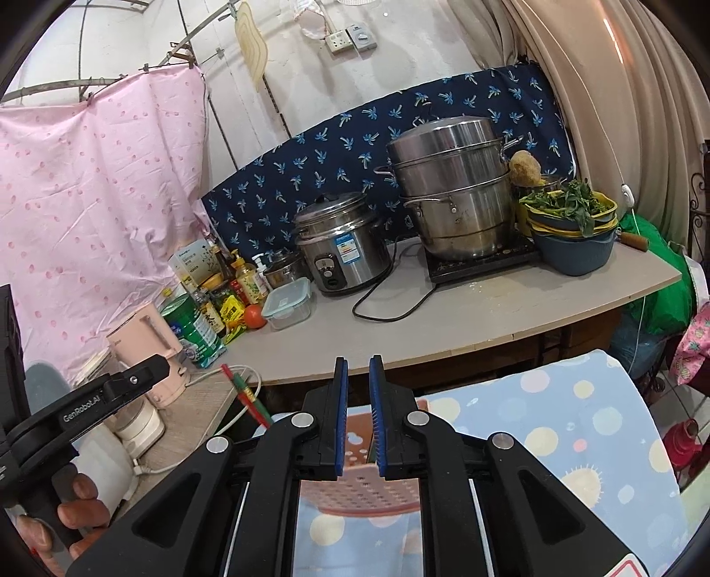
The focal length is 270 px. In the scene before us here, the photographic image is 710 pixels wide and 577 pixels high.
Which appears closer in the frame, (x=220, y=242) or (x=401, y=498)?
(x=401, y=498)

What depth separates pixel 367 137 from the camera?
0.82 metres

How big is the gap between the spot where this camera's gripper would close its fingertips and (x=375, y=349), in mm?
413

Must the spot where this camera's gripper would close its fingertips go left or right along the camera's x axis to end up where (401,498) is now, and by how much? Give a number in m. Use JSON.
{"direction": "right", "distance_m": 0.049}

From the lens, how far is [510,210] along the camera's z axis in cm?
56.2

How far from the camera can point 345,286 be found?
0.77m

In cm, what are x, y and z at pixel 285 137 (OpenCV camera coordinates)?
(-28.8, -65.1, 95.4)

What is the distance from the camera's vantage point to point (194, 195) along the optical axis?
3.200ft

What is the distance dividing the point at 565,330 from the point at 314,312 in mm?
686

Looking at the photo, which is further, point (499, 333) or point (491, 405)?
point (499, 333)

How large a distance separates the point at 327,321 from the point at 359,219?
0.952 ft

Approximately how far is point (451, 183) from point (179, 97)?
3.780 ft

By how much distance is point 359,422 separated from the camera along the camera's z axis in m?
0.28

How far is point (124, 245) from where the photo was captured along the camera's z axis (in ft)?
2.16

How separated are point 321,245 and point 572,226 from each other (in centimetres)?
61.0

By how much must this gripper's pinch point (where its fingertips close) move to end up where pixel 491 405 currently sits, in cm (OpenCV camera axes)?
(19.9, 12.3, 22.4)

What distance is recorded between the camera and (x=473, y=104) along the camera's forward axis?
2.284ft

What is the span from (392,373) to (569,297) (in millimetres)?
394

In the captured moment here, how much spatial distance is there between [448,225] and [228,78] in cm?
114.4

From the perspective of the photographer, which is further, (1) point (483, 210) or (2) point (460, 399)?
(1) point (483, 210)

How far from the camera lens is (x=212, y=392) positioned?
0.55 m

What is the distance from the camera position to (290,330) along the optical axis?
2.441 ft

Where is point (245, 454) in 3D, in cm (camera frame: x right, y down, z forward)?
(-3.2, 4.5, 6.5)

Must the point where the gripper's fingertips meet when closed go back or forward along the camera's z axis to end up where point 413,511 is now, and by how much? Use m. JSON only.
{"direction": "forward", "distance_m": 0.128}

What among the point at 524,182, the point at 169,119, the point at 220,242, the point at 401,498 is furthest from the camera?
the point at 220,242

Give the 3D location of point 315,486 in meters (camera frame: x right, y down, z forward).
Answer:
(-0.045, 0.202, 0.242)

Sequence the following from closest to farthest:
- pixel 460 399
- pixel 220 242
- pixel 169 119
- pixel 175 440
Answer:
pixel 460 399 < pixel 175 440 < pixel 169 119 < pixel 220 242
